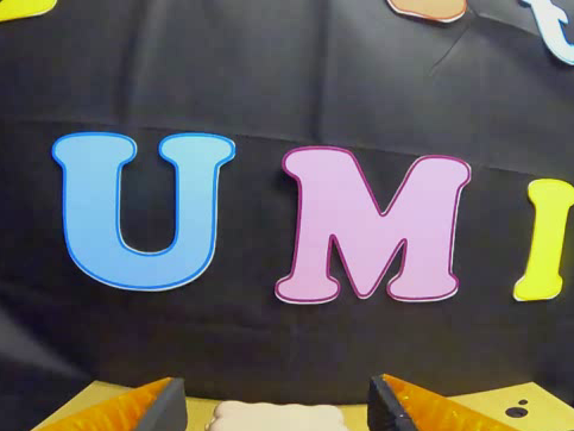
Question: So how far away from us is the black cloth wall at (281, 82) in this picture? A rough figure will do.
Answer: The black cloth wall at (281, 82) sits about 60 cm away.

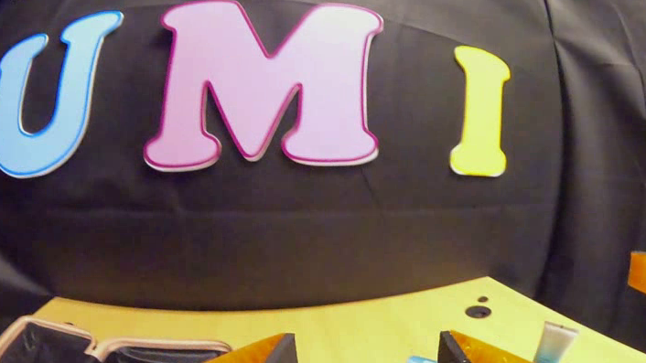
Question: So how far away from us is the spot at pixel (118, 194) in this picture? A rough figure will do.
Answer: The spot at pixel (118, 194) sits about 39 cm away.

